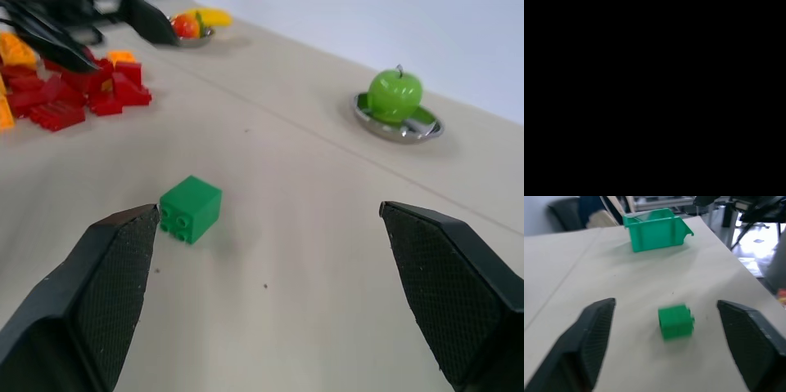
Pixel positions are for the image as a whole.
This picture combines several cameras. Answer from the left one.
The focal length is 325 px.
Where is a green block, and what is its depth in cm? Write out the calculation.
Position in the image: (190, 209)
Opposite edges: (174, 237), (202, 181)
Apparent span = √((202 − 174)² + (237 − 181)²) = 63 px
Real span ≈ 4.8 cm
Depth = focal length × real span / apparent span = 325 × 4.8 / 63 = 24.8 cm
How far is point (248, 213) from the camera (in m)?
0.281
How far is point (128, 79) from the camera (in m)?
0.397
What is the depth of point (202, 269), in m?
0.229
